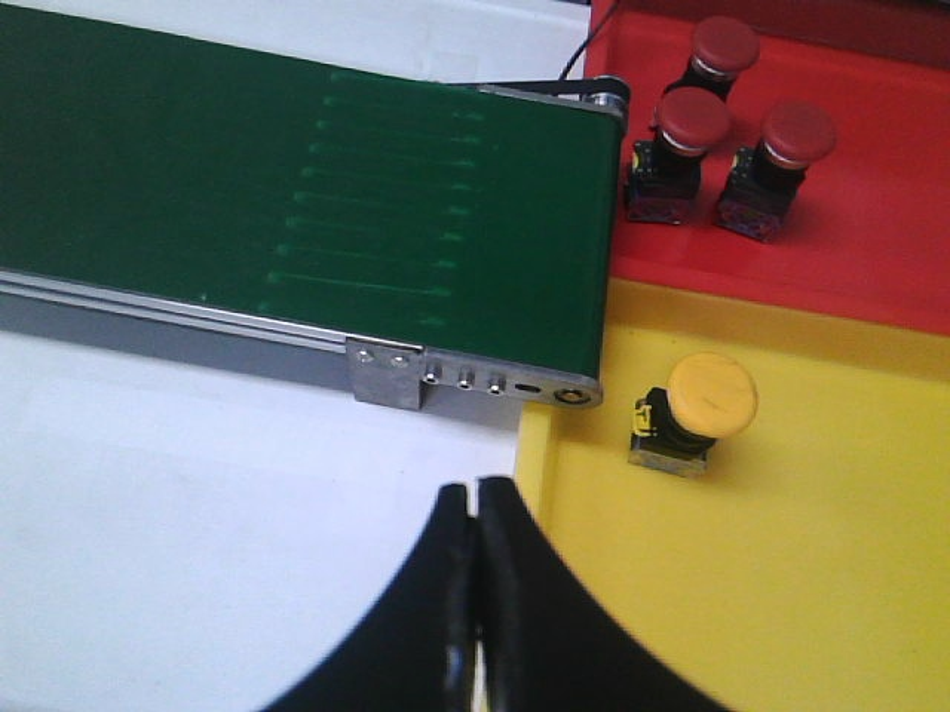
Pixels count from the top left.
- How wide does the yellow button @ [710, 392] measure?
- 38 mm
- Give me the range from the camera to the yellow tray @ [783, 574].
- 349 mm
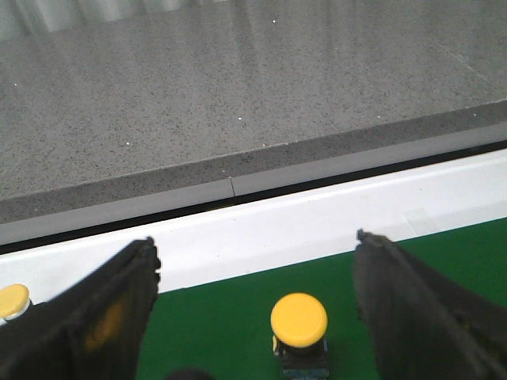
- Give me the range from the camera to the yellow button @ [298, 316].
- 275 mm
